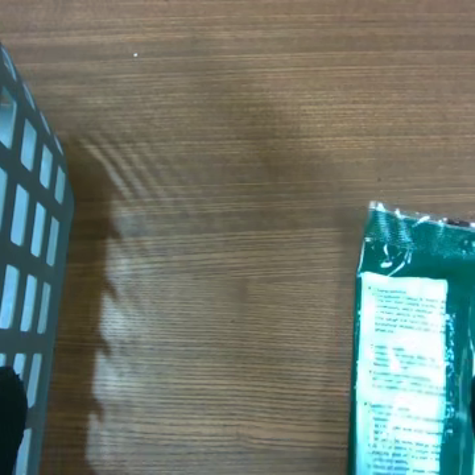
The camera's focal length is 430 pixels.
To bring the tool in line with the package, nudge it right.
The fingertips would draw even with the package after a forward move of 5.7 in.
